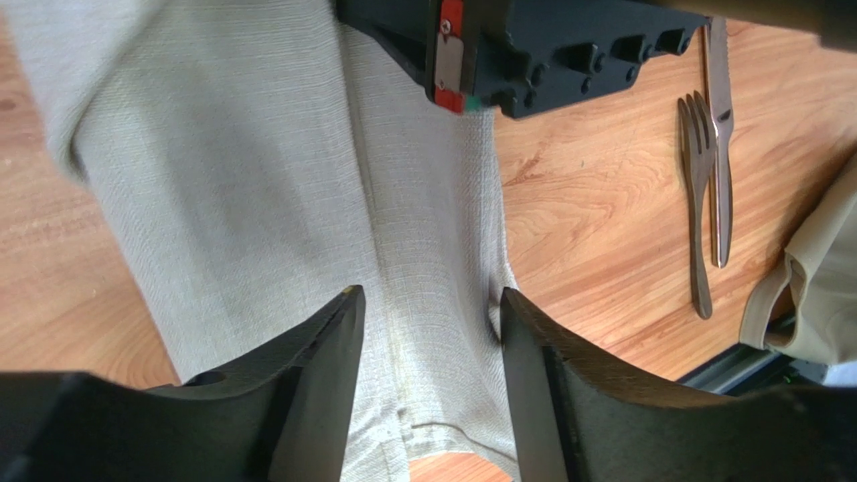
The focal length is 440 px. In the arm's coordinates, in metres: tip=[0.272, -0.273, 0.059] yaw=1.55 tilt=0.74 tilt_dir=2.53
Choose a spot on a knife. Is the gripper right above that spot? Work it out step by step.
Knife: pixel (720, 150)
Where the gripper would land: (382, 260)
Gap right in the image: about 0.223 m
Gap up in the image: about 0.045 m
Image right, in the arm's axes = (cos(yaw), sin(yaw)) = (cos(1.55), sin(1.55)) = (0.021, 1.000)
Image up, in the arm's axes = (-sin(yaw), cos(yaw)) = (-1.000, 0.021)
Move = gap right * image right + gap up * image up = 0.223 * (0.021, 1.000) + 0.045 * (-1.000, 0.021) = (-0.040, 0.224) m
New position = tip + move = (0.272, -0.273) + (-0.040, 0.224) = (0.232, -0.049) m
Length of the move = sqrt((-0.040)^2 + 0.224^2) = 0.228 m
Lined up (within 0.02 m)? 0.228 >= 0.02, so no
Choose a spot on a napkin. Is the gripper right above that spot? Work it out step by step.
Napkin: pixel (252, 181)
Where the gripper would land: (382, 260)
Gap right in the image: about -0.050 m
Gap up in the image: about 0.038 m
Image right, in the arm's axes = (cos(yaw), sin(yaw)) = (cos(1.55), sin(1.55)) = (0.021, 1.000)
Image up, in the arm's axes = (-sin(yaw), cos(yaw)) = (-1.000, 0.021)
Move = gap right * image right + gap up * image up = -0.050 * (0.021, 1.000) + 0.038 * (-1.000, 0.021) = (-0.039, -0.049) m
New position = tip + move = (0.272, -0.273) + (-0.039, -0.049) = (0.233, -0.322) m
Length of the move = sqrt((-0.039)^2 + (-0.049)^2) = 0.063 m
Lined up (within 0.02 m)? 0.063 >= 0.02, so no
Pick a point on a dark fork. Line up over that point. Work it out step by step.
Dark fork: pixel (694, 191)
Where the gripper would land: (382, 260)
Gap right in the image: about 0.206 m
Gap up in the image: about 0.020 m
Image right, in the arm's axes = (cos(yaw), sin(yaw)) = (cos(1.55), sin(1.55)) = (0.021, 1.000)
Image up, in the arm's axes = (-sin(yaw), cos(yaw)) = (-1.000, 0.021)
Move = gap right * image right + gap up * image up = 0.206 * (0.021, 1.000) + 0.020 * (-1.000, 0.021) = (-0.016, 0.206) m
New position = tip + move = (0.272, -0.273) + (-0.016, 0.206) = (0.256, -0.067) m
Length of the move = sqrt((-0.016)^2 + 0.206^2) = 0.207 m
Lined up to begin with (within 0.02 m)? 0.207 >= 0.02, so no
